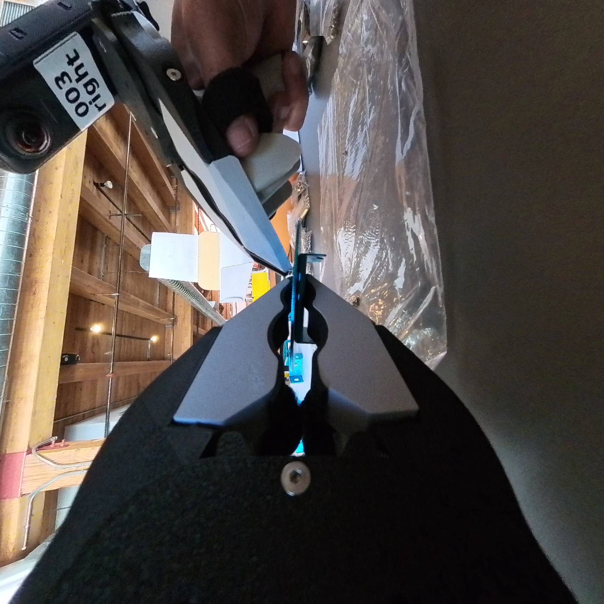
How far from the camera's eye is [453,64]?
0.10 meters

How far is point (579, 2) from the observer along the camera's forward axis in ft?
0.20

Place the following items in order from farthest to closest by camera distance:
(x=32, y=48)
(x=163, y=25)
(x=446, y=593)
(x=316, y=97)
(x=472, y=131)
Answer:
(x=163, y=25), (x=316, y=97), (x=32, y=48), (x=472, y=131), (x=446, y=593)

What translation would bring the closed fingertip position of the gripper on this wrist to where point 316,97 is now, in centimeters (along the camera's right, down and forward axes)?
(1.7, -22.8, 14.9)

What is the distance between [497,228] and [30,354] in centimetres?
331.2

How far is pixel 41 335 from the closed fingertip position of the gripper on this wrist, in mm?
3197

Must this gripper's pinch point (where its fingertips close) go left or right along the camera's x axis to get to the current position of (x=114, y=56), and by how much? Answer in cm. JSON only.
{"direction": "left", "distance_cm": 9.4}

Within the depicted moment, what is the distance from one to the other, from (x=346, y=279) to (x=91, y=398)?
5.18 metres

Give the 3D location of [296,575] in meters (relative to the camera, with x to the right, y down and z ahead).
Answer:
(-0.001, 0.042, 0.039)

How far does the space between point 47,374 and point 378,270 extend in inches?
130.02

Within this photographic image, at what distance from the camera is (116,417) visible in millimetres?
3822

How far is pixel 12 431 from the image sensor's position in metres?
2.11

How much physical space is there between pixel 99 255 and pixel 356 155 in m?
5.41

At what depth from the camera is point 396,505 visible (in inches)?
1.81

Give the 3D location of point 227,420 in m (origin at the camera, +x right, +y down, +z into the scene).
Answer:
(-0.019, 0.030, 0.064)

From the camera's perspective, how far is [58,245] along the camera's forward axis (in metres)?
2.53

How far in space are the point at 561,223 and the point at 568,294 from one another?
0.02m

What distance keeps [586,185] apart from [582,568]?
95 mm

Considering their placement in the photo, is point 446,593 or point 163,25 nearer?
point 446,593

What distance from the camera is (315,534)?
43 millimetres

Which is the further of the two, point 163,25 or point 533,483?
point 163,25

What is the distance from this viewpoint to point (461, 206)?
0.318 ft

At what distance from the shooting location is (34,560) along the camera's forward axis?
187.5 cm

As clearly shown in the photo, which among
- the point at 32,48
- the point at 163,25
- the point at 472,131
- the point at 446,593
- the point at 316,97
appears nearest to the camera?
the point at 446,593

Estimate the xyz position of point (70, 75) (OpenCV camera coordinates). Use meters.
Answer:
(-0.126, -0.123, 0.138)

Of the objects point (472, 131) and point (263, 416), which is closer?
point (263, 416)

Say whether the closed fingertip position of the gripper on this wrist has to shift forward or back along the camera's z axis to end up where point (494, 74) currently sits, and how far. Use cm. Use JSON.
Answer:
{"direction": "back", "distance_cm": 7.1}
